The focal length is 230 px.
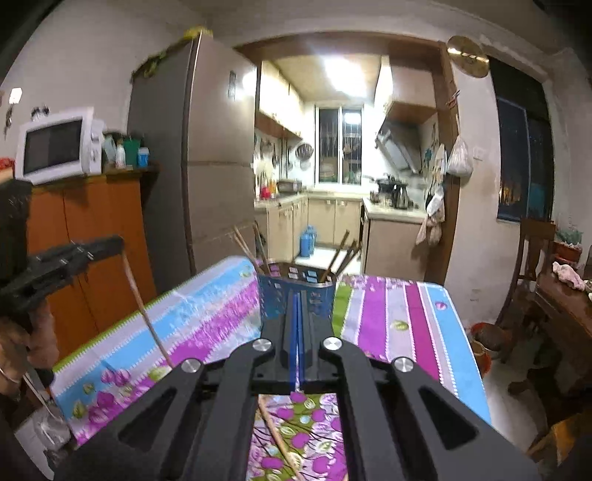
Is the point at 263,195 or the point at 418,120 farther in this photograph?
the point at 263,195

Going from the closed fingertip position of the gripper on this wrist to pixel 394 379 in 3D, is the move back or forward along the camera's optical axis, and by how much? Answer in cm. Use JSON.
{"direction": "back", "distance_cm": 6.8}

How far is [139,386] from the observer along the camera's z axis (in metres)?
0.26

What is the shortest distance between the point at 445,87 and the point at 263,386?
1770mm

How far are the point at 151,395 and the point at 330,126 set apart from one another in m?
3.85

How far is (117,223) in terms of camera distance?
0.76 metres

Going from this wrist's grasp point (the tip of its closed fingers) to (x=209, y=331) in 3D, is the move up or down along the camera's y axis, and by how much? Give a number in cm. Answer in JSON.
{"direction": "down", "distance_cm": 15.0}

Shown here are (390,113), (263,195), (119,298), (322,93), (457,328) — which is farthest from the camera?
(322,93)

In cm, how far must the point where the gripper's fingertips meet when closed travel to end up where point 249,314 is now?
41.7

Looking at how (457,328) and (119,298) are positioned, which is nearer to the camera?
(457,328)

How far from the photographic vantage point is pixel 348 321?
484mm

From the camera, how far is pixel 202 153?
2.971 feet

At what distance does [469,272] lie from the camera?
1258mm

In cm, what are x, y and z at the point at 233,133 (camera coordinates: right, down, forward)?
(-34.7, -60.6, 109.5)

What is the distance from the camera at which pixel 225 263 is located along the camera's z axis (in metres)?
0.81

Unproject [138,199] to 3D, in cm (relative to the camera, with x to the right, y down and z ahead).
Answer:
(-74.6, -21.2, 86.0)

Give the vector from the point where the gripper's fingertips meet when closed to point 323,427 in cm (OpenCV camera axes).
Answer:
(3.5, 21.7, 10.9)

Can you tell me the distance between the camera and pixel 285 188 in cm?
307.0

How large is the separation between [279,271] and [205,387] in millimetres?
397

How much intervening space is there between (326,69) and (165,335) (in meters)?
2.82

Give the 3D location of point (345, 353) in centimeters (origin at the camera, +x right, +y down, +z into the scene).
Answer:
(1.7, 3.8, 7.2)

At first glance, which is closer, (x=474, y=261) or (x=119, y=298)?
(x=119, y=298)

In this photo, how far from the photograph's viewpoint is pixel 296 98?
2.74 metres

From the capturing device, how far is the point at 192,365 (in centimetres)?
6.5

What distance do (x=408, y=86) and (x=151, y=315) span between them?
2.01 m

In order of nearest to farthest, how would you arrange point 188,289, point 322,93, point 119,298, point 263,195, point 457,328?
point 457,328, point 188,289, point 119,298, point 263,195, point 322,93

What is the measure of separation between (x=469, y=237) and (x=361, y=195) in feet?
6.70
